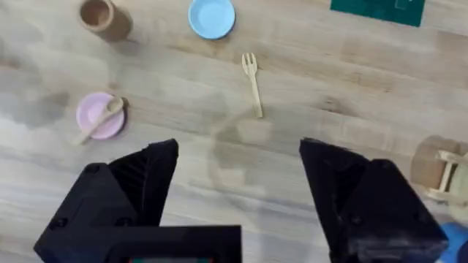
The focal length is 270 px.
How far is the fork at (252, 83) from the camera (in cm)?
46.8
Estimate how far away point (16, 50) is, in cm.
46.1
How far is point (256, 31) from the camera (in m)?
0.466
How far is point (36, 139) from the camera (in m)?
0.463
